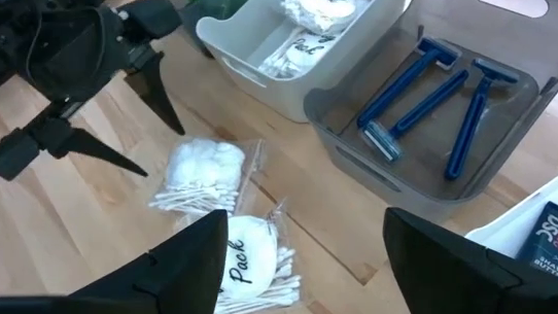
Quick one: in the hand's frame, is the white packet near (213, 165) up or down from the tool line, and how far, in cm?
down 5.5 centimeters

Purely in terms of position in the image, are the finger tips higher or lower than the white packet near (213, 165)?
lower

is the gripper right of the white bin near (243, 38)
yes

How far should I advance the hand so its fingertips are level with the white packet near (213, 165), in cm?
approx. 21.2 centimeters

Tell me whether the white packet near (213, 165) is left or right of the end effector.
left

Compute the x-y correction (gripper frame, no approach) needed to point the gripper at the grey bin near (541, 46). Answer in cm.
right 20.8 centimeters, up 5.5 centimeters

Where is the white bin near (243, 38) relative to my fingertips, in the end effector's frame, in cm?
left 5.5 centimeters, up 6.2 centimeters, forward 31.8 centimeters

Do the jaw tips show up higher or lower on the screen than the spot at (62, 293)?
higher

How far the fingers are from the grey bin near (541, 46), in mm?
approx. 297 millimeters

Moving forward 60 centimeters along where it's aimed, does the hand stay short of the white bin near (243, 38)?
no

